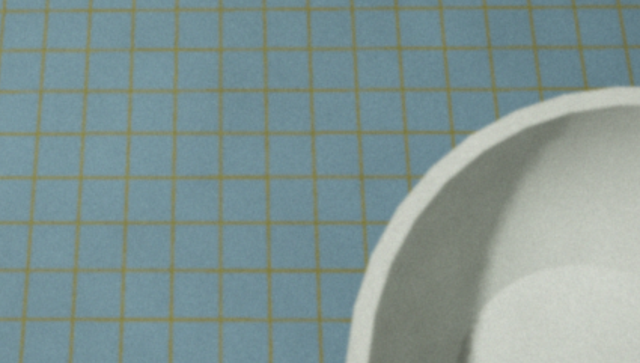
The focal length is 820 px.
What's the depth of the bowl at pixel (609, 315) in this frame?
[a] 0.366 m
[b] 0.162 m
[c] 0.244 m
[b]
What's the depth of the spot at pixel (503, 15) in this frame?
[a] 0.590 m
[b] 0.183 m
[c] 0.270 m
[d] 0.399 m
[b]
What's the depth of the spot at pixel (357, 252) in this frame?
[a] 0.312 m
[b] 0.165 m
[b]
